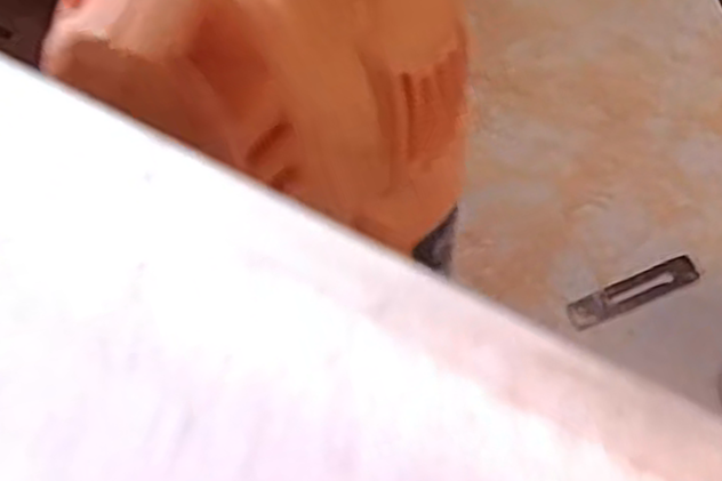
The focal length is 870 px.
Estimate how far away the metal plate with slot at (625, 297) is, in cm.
109.8
